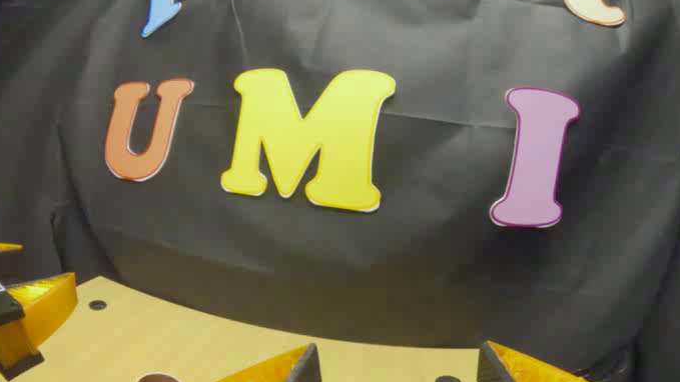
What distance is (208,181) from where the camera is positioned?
0.704 meters

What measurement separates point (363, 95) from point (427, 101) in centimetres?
12.6

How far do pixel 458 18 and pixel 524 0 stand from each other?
180mm

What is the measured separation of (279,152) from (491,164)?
420 millimetres

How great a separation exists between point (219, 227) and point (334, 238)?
27.2 centimetres

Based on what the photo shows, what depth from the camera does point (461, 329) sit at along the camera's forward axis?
1.942ft

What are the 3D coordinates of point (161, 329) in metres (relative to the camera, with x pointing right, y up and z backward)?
(-0.437, -0.346, -0.602)

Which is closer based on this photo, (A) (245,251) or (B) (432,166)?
(B) (432,166)

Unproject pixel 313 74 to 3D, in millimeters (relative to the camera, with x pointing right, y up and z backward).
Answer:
(-64, 279, -643)

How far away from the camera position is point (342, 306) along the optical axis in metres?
0.638

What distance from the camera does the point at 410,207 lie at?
581 millimetres

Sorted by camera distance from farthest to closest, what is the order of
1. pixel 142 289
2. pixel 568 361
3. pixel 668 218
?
pixel 142 289
pixel 568 361
pixel 668 218

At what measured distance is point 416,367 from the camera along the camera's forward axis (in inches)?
21.35

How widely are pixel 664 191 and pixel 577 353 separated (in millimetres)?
496

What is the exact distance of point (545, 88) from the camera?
1.687 ft

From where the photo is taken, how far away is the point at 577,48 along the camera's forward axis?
0.490 m

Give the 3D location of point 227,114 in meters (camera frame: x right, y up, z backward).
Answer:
(-0.267, 0.200, -0.701)

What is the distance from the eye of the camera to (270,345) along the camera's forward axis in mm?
610

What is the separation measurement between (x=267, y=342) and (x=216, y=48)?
801mm

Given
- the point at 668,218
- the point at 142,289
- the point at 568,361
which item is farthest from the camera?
the point at 142,289

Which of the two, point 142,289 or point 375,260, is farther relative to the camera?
point 142,289

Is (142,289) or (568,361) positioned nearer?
(568,361)

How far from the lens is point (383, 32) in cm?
61.2
